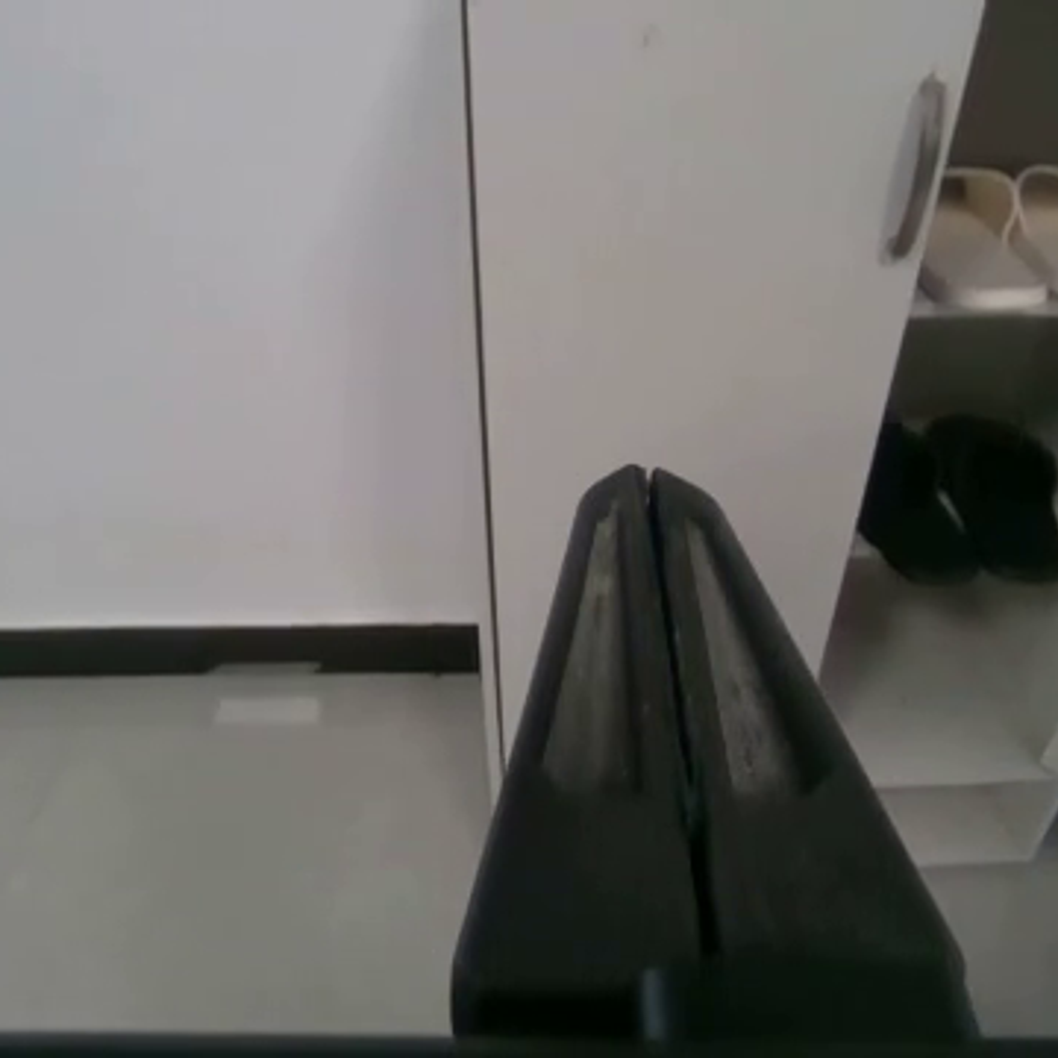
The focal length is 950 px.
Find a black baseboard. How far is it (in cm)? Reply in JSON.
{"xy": [348, 648], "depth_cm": 102.8}
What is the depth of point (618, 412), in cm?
54.3
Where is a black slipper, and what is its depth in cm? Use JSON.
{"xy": [994, 459], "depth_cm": 77.6}
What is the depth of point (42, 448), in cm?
86.5
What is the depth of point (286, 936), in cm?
82.1
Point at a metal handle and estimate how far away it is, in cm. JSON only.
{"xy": [930, 101], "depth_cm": 44.3}
